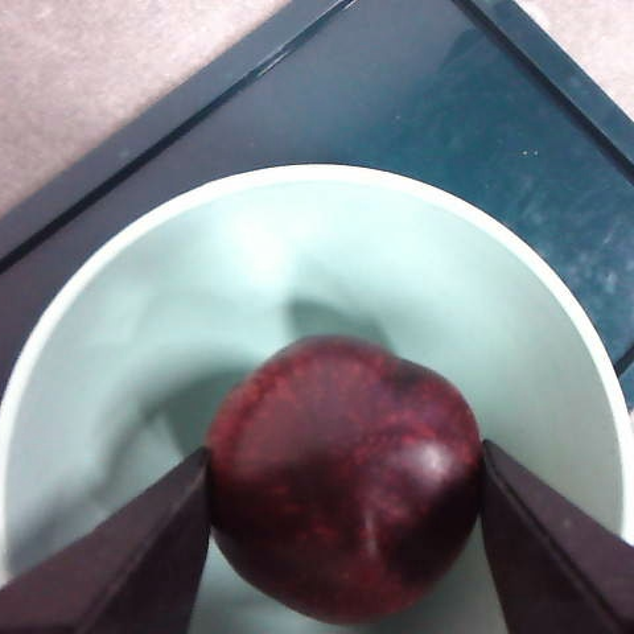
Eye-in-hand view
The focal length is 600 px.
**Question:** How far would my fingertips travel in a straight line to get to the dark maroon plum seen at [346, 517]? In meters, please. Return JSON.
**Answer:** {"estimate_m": 0.023}

